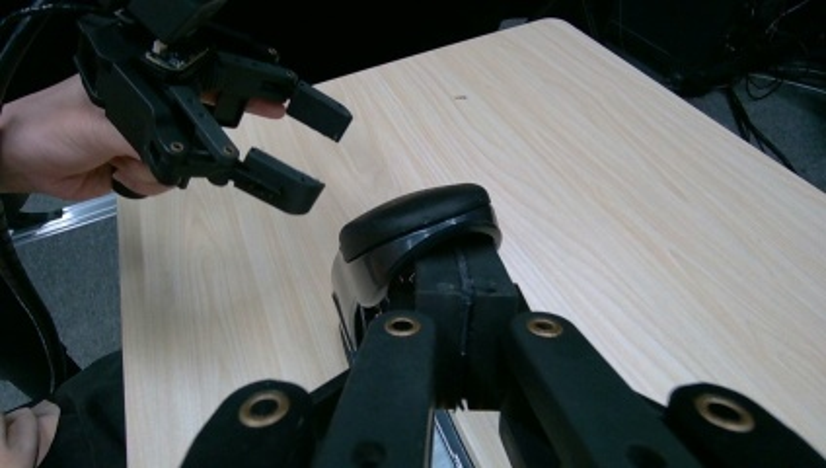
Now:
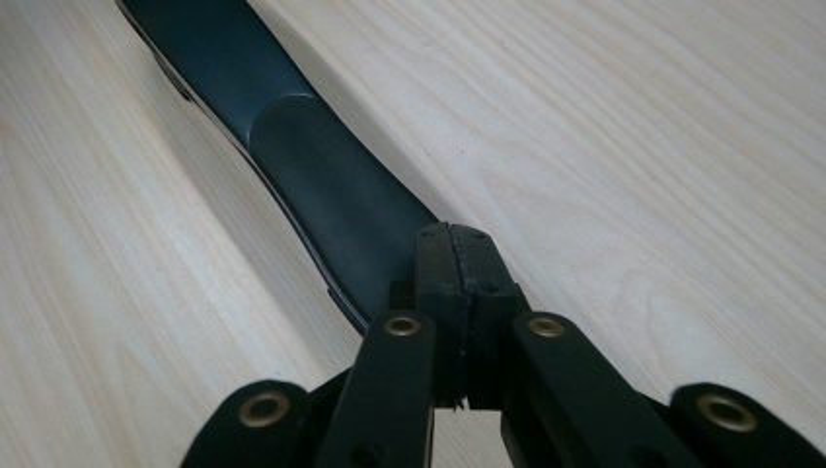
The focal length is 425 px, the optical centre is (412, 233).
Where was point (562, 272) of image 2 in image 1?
out of view
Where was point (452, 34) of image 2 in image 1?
hidden
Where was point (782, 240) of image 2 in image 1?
out of view
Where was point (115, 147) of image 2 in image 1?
hidden
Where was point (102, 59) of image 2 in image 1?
[300, 328]
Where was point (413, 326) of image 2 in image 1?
on the gripper
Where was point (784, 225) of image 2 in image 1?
out of view
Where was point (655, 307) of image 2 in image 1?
out of view
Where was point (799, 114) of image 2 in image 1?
out of view
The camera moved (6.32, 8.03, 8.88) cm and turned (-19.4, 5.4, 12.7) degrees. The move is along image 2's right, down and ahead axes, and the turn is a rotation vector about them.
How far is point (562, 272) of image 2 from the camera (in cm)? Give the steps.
Match in image 1: out of view, so can't triangulate
Estimated depth ≈ 18.4 cm
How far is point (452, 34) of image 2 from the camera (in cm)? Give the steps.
Match in image 1: hidden, so can't triangulate
Estimated depth ≈ 22.5 cm
